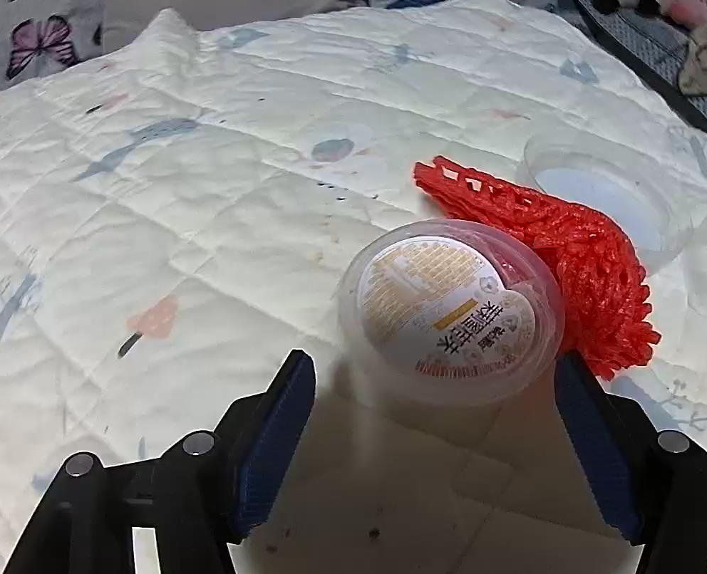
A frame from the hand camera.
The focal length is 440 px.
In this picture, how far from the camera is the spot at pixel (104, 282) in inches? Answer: 7 inches
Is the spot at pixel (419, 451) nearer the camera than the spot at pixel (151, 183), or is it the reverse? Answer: the spot at pixel (419, 451)
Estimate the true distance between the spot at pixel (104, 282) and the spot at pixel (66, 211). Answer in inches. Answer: 3 inches
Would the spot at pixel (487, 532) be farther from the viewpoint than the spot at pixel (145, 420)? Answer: no
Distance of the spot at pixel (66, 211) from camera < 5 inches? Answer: no
